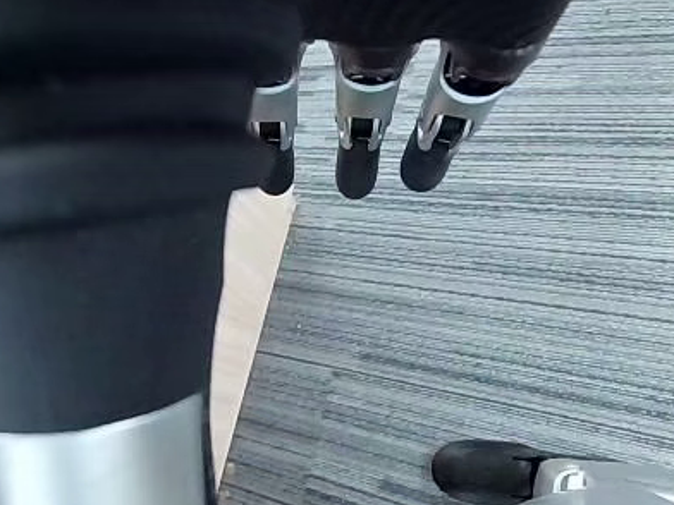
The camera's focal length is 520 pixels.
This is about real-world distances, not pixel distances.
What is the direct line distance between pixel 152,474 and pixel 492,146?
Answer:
69.8 cm.
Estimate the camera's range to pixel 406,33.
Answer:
8.1 cm.
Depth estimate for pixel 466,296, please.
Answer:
64.5 cm.
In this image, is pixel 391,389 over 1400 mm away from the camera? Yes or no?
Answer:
No.
